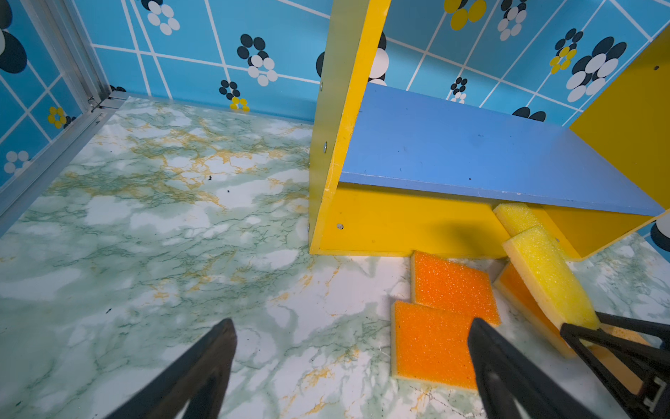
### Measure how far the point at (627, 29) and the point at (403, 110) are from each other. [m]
Around 0.630 metres, point to point.

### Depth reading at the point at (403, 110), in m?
It's roughly 0.330 metres from the lens.

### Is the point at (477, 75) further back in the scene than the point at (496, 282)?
Yes

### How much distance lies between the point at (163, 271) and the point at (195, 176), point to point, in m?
0.142 metres or so.

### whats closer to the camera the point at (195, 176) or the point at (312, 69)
The point at (195, 176) is the nearer one.

